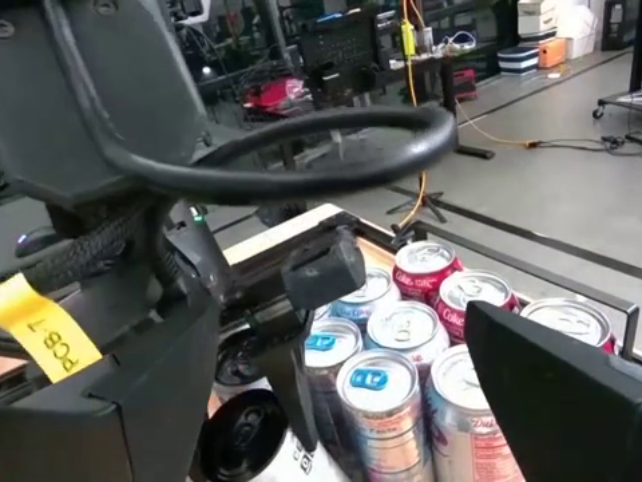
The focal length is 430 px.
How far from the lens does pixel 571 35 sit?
4774mm

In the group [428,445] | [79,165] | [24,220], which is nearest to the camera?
[79,165]

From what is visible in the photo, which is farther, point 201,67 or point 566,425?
point 201,67

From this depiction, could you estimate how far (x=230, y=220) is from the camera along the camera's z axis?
10.325ft

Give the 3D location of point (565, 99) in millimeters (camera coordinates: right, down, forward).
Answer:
(2169, -1256, 3869)

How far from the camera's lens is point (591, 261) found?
6.290 feet

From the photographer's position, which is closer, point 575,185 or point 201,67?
point 575,185

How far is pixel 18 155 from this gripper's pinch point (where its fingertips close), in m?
0.10

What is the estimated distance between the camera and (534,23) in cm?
480.3

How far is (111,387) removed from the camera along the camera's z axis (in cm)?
6.2

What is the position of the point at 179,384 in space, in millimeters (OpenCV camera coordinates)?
(-26, 26, 78)

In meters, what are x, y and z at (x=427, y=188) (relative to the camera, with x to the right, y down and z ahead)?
(0.716, -0.357, 2.941)

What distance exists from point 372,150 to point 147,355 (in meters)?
3.70

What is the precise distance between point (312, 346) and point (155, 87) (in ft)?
0.74

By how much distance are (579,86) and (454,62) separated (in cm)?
190.1

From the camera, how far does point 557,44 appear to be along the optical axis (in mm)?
4737

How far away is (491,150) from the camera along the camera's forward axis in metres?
3.21

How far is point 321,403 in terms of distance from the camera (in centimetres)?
30.5

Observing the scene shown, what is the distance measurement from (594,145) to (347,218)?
9.209 ft

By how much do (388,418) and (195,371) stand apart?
20.1 cm

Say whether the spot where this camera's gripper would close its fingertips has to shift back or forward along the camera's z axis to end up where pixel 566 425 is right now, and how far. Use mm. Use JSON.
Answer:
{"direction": "back", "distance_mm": 37}

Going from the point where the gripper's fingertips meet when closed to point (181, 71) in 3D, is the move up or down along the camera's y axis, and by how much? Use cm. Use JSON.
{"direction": "up", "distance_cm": 7.2}

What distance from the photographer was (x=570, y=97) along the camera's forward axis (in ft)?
12.84

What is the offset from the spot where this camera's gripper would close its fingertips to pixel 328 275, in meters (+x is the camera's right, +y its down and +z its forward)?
(-0.005, -0.004, 0.079)

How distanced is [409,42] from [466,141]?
110.3 centimetres

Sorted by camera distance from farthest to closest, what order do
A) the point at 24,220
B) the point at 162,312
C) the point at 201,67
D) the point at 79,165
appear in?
the point at 201,67 → the point at 24,220 → the point at 162,312 → the point at 79,165
